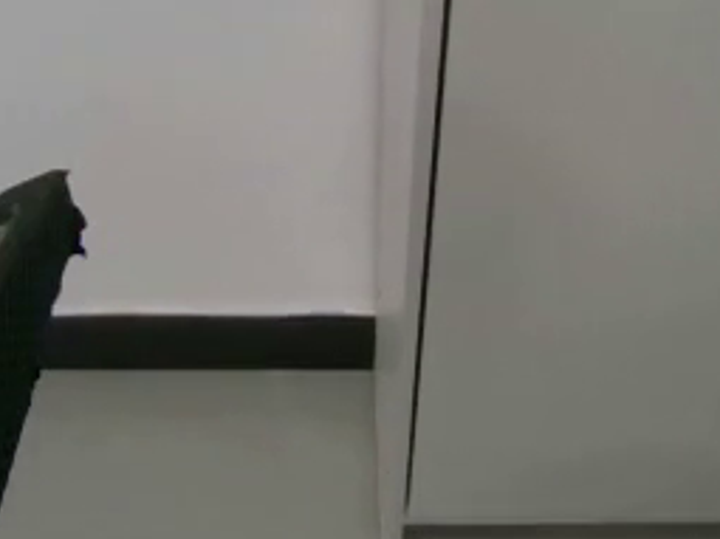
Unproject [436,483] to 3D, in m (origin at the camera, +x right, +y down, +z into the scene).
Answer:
(0.047, 0.134, 0.582)

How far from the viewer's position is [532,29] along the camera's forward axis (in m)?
0.375

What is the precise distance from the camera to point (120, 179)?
73.0cm

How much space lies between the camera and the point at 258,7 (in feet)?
2.102

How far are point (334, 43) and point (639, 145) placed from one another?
0.303m

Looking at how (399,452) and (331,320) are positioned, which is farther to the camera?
(331,320)

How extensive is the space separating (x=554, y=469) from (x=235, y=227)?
0.334 metres

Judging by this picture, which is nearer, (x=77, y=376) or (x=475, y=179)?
(x=475, y=179)

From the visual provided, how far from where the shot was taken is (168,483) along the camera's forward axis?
776 mm

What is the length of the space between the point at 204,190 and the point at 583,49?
42.0cm

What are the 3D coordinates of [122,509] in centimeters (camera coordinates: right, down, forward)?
(-19.7, 19.7, 75.9)

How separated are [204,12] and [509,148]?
12.50 inches

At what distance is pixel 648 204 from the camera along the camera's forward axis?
1.438ft

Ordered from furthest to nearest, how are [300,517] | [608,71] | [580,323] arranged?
[300,517] → [580,323] → [608,71]

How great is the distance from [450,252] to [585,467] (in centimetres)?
20.7

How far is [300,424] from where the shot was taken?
2.673 ft

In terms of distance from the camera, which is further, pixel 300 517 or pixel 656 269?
pixel 300 517

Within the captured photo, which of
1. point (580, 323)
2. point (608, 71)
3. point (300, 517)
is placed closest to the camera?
point (608, 71)

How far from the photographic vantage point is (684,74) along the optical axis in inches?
15.43

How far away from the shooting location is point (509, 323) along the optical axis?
48.6 cm

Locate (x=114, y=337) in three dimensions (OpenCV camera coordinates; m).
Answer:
(-0.223, 0.060, 0.828)

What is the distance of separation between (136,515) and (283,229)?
0.263 metres

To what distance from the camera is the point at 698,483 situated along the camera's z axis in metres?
0.597
